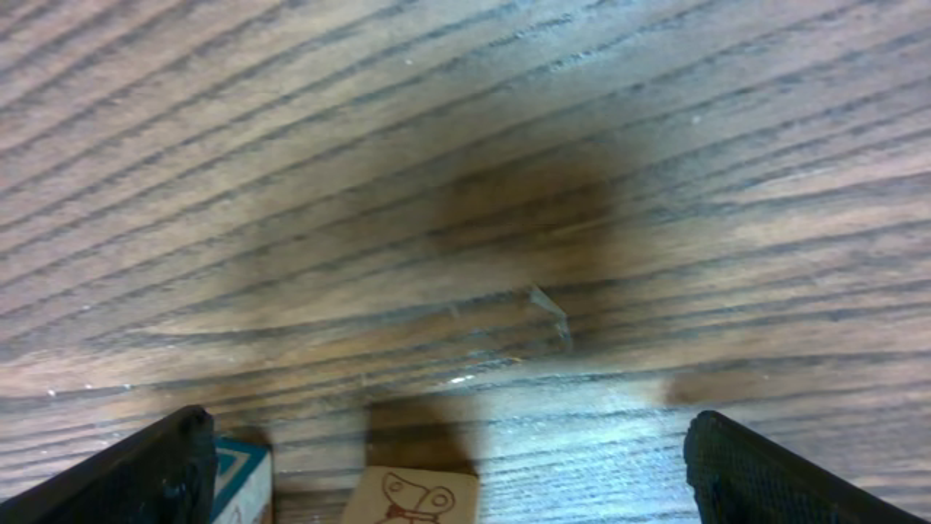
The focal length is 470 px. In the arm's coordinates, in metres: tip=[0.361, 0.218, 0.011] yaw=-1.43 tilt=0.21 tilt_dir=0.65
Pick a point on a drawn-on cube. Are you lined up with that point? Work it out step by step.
Drawn-on cube: at (412, 498)
Where the gripper would land: (468, 389)
Error right in the picture ≈ -0.013 m
Error up in the picture ≈ -0.024 m
Picture right, in the arm's axes = (cos(yaw), sin(yaw)) = (cos(-1.43), sin(-1.43)) = (0.140, -0.990)
Picture up, in the arm's axes = (-sin(yaw), cos(yaw)) = (0.990, 0.140)
Move = error right × picture right + error up × picture up = -0.013 × (0.140, -0.990) + (-0.024) × (0.990, 0.140) = (-0.026, 0.010) m
Target = tip + move = (0.361, 0.218) + (-0.026, 0.010) = (0.335, 0.228) m
Distance to move = √((-0.026)² + 0.010²) = 0.028 m
Lined up (within 0.02 m)? 0.028 ≥ 0.02, so no
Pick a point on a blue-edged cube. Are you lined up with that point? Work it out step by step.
Blue-edged cube: at (242, 473)
Where the gripper would land: (468, 389)
Error right in the picture ≈ -0.053 m
Error up in the picture ≈ -0.021 m
Picture right, in the arm's axes = (cos(yaw), sin(yaw)) = (cos(-1.43), sin(-1.43)) = (0.140, -0.990)
Picture up, in the arm's axes = (-sin(yaw), cos(yaw)) = (0.990, 0.140)
Move = error right × picture right + error up × picture up = -0.053 × (0.140, -0.990) + (-0.021) × (0.990, 0.140) = (-0.028, 0.050) m
Target = tip + move = (0.361, 0.218) + (-0.028, 0.050) = (0.333, 0.268) m
Distance to move = √((-0.028)² + 0.050²) = 0.057 m
Lined up (within 0.02 m)? 0.057 ≥ 0.02, so no
